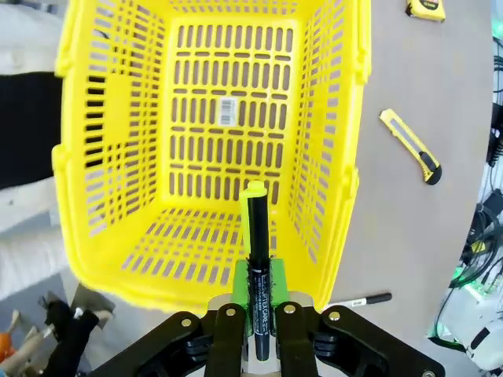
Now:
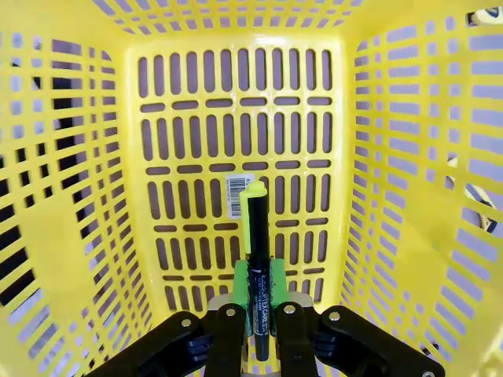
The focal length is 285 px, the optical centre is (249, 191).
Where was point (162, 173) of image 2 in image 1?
[182, 93]
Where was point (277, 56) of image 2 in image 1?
[259, 31]
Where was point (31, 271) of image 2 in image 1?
[103, 101]
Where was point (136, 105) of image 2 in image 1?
[174, 51]
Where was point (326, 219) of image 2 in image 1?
[282, 134]
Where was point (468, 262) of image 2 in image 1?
[331, 115]
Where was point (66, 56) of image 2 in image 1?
[142, 14]
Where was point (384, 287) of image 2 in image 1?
[306, 164]
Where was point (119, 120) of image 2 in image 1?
[163, 57]
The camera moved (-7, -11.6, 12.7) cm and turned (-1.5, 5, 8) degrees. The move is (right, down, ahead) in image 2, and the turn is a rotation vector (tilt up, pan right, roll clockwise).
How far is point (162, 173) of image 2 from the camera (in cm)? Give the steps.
Match in image 1: (182, 93)
Lens distortion: too large to triangulate
Estimated depth ≈ 23.6 cm
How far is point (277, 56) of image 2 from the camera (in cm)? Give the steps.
Match in image 1: (259, 31)
Lens distortion: too large to triangulate
Estimated depth ≈ 21.5 cm
